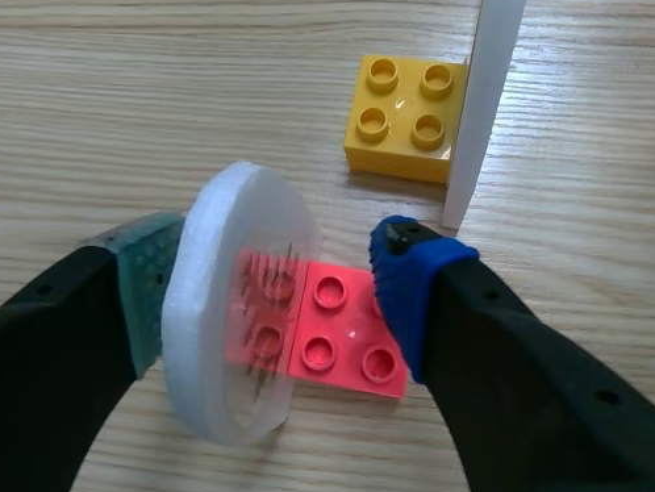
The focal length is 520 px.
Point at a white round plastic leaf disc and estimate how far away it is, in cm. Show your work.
Position in the image: (242, 200)
Opposite edges: (210, 440), (261, 165)
Span in pixels = sqrt((261 - 210)^2 + (440 - 165)^2) = 280 px
Physical span: about 5.4 cm
Depth = focal length * physical span / span in pixels = 520 * 5.4 / 280 = 10.0 cm
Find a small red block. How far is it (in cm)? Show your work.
Position in the image: (345, 347)
Opposite edges: (345, 387), (366, 270)
Span in pixels = sqrt((366 - 345)^2 + (387 - 270)^2) = 119 px
Physical span: about 3.2 cm
Depth = focal length * physical span / span in pixels = 520 * 3.2 / 119 = 14.0 cm
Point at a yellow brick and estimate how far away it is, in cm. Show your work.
Position in the image: (407, 98)
Opposite edges: (395, 175), (412, 58)
Span in pixels = sqrt((412 - 395)^2 + (175 - 58)^2) = 118 px
Physical span: about 3.6 cm
Depth = focal length * physical span / span in pixels = 520 * 3.6 / 118 = 15.9 cm
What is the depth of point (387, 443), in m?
0.151
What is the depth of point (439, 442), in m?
0.149
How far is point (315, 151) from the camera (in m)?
0.175
